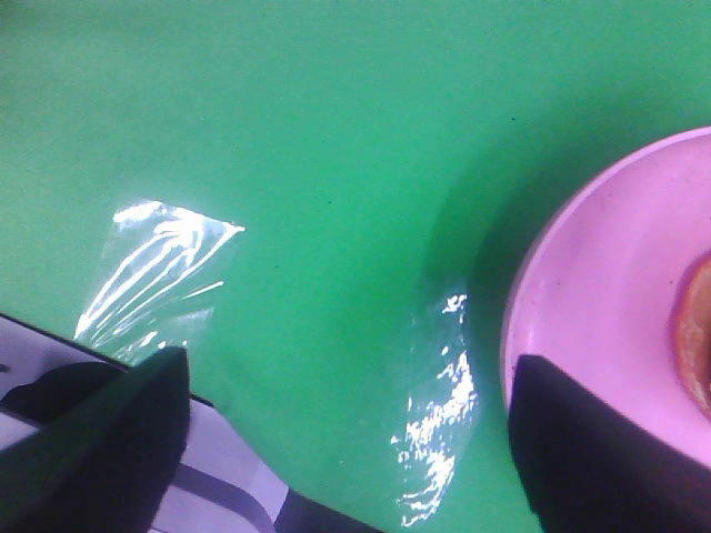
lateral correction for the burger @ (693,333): Right: 154mm
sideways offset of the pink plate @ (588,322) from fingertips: Right: 106mm
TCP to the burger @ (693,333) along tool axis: 117mm
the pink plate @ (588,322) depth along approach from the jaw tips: 118mm
